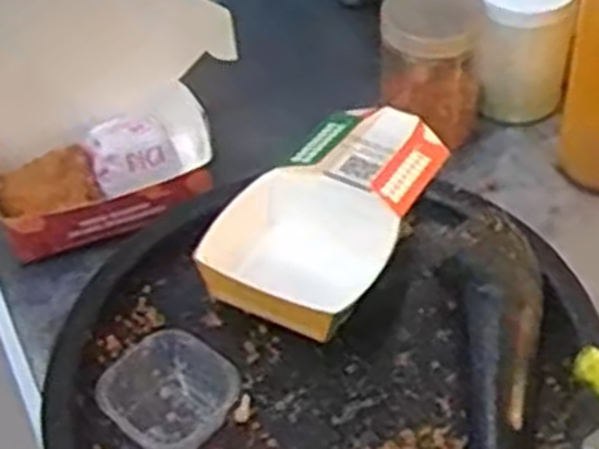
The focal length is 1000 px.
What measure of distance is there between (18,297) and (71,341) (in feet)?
0.458

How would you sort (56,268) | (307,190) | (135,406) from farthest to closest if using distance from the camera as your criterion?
1. (56,268)
2. (307,190)
3. (135,406)

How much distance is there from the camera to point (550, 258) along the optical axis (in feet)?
2.228

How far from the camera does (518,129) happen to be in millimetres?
911

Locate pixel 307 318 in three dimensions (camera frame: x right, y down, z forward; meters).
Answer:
(0.006, 0.063, 0.674)

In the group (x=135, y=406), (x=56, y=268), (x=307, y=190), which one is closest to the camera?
(x=135, y=406)

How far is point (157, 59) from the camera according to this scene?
2.695 feet

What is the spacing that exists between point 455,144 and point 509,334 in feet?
0.981

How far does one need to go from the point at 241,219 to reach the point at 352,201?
0.264 feet

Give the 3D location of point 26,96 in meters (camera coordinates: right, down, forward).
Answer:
(-0.217, -0.102, 0.808)

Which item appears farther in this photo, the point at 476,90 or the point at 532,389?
the point at 476,90

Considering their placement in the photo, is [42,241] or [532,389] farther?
[42,241]

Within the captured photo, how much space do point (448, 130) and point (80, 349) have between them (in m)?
0.402

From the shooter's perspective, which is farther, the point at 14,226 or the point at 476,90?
the point at 476,90

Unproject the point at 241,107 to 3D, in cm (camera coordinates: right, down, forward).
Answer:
(-5.3, -10.9, 93.3)

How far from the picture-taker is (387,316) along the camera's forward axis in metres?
0.701

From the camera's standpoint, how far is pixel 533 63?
86.2cm

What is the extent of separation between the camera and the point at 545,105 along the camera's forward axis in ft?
2.936

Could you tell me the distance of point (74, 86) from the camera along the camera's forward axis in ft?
2.668

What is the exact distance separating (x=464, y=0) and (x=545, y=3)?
0.074 meters

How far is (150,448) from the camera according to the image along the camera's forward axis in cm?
64.1

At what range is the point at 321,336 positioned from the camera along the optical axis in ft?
2.222

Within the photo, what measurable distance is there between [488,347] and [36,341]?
35.7cm
